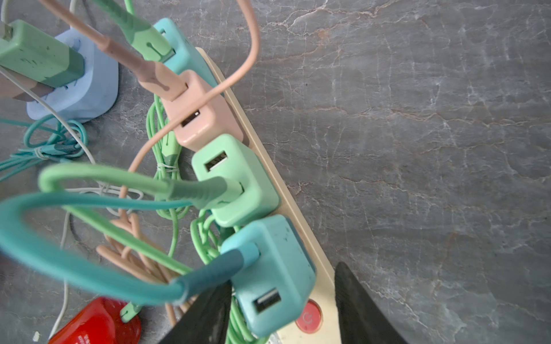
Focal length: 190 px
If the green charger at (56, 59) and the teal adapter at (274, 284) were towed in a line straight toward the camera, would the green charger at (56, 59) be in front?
No
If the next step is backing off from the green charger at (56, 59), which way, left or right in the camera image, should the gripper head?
Right
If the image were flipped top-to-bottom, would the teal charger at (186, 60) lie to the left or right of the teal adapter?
Left
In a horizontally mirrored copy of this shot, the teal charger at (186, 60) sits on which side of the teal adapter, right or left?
Right
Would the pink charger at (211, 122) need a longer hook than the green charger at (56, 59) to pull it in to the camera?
No
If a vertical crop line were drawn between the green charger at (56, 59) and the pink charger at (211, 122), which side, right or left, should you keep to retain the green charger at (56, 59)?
Left
